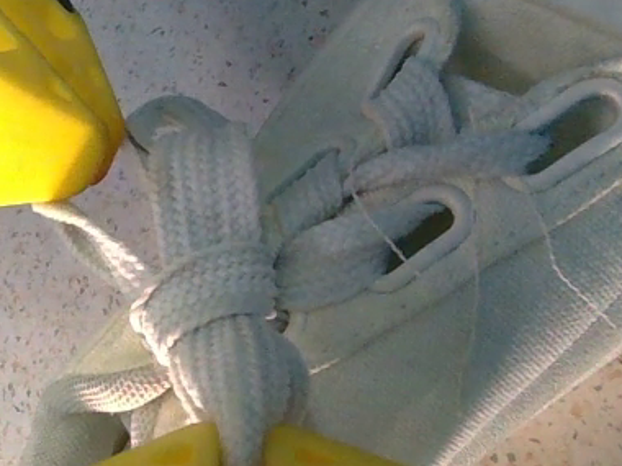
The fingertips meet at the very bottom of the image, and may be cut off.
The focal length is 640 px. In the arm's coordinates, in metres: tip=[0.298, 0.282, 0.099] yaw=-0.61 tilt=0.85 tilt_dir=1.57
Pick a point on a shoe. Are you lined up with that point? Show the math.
Shoe: pixel (500, 177)
Spot straight below the gripper: (241, 455)
Gap right in the picture ≈ 0.033 m
Gap up in the picture ≈ 0.044 m
Picture right, in the arm's axes = (cos(yaw), sin(yaw)) = (cos(-0.61), sin(-0.61)) = (0.820, -0.573)
Picture up, in the arm's axes = (-sin(yaw), cos(yaw)) = (0.573, 0.820)
Move = gap right · picture right + gap up · picture up = 0.033 · (0.820, -0.573) + 0.044 · (0.573, 0.820) = (0.052, 0.017) m
New position = tip + move = (0.298, 0.282) + (0.052, 0.017) = (0.350, 0.299) m
Length of the move = √(0.052² + 0.017²) = 0.055 m
Lined up (within 0.02 m)? 0.055 ≥ 0.02, so no
